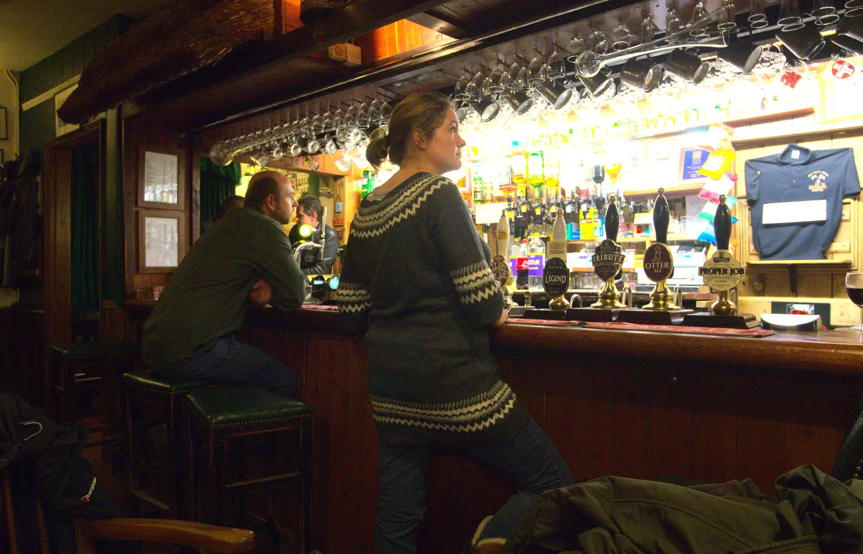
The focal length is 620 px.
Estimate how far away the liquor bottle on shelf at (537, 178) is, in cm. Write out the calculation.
Endpoints: (540, 150), (540, 199)
Actual span ≈ 37.9 cm
Apparent span = 199 − 150 = 49 px
Depth = focal length × actual span ÷ apparent span = 620 × 37.9 ÷ 49 = 479.6 cm
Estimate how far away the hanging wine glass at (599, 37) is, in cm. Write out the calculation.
Endpoints: (588, 22), (608, 52)
Actual span ≈ 13.6 cm
Apparent span = √((608 − 588)² + (52 − 22)²) = 36 px
Depth = focal length × actual span ÷ apparent span = 620 × 13.6 ÷ 36 = 234.2 cm
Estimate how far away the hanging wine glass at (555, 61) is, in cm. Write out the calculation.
Endpoints: (554, 43), (558, 78)
Actual span ≈ 14.9 cm
Apparent span = √((558 − 554)² + (78 − 43)²) = 35 px
Depth = focal length × actual span ÷ apparent span = 620 × 14.9 ÷ 35 = 263.9 cm
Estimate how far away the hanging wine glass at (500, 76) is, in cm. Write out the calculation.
Endpoints: (499, 58), (498, 94)
Actual span ≈ 15.5 cm
Apparent span = √((499 − 498)² + (94 − 58)²) = 36 px
Depth = focal length × actual span ÷ apparent span = 620 × 15.5 ÷ 36 = 266.9 cm
